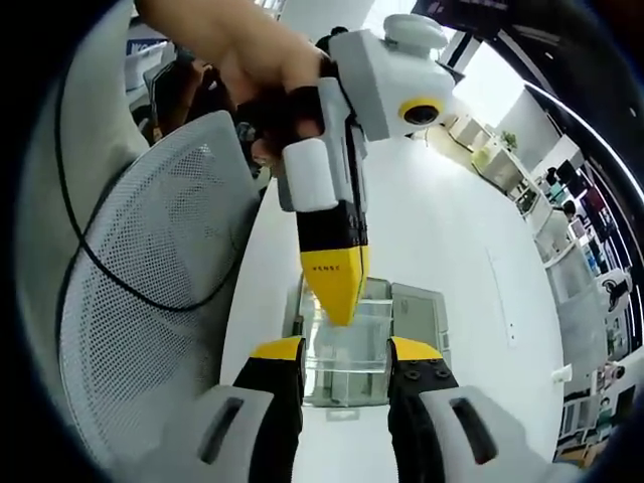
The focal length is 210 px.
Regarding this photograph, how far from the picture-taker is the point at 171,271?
0.182 metres

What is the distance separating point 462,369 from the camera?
0.283 meters

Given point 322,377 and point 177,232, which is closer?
point 177,232

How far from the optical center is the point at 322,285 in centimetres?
10.5

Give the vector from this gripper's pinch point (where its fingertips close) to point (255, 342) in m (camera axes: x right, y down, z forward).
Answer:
(-0.110, 0.061, 0.097)

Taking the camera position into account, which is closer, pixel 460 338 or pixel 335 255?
pixel 335 255

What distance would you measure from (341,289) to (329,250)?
0.070 ft

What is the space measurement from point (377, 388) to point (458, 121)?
4839 millimetres

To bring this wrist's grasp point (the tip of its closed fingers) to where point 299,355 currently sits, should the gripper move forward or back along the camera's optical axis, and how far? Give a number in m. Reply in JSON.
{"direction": "back", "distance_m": 0.042}

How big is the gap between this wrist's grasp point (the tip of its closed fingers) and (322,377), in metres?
0.147

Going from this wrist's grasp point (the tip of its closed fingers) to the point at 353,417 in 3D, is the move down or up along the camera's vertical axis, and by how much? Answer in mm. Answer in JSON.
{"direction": "down", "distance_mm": 128}

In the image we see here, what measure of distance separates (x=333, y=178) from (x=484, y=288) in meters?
0.491

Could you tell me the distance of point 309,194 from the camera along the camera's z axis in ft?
0.291

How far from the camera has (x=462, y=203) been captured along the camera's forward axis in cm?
57.4

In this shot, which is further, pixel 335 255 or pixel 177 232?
pixel 177 232

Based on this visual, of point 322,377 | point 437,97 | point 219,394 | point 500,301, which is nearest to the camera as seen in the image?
point 219,394

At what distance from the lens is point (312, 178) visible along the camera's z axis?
8.6cm

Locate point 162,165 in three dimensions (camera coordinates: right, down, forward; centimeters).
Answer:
(-18.2, -8.4, 15.4)

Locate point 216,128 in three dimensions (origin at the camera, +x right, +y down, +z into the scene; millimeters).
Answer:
(-152, -148, 207)

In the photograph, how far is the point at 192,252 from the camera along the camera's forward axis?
0.713 ft

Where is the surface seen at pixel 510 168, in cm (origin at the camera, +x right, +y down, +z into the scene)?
(309.7, -138.5, 267.8)

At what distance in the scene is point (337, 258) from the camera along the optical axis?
0.098 meters

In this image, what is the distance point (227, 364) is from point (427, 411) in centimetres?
23.6

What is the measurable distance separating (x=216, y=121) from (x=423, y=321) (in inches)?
15.72

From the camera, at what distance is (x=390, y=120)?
116 millimetres

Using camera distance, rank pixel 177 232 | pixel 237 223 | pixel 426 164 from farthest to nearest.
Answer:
pixel 426 164, pixel 237 223, pixel 177 232

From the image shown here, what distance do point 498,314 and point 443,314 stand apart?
0.234 metres
